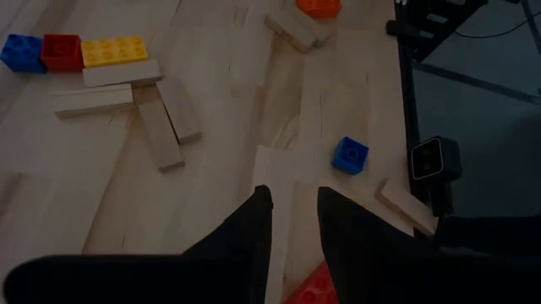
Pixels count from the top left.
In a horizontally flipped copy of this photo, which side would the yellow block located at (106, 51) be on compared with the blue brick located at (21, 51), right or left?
left

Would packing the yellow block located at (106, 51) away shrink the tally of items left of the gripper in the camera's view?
yes

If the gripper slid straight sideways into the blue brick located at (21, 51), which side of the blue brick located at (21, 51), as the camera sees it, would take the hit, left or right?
right

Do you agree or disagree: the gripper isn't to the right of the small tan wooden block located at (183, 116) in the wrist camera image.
disagree

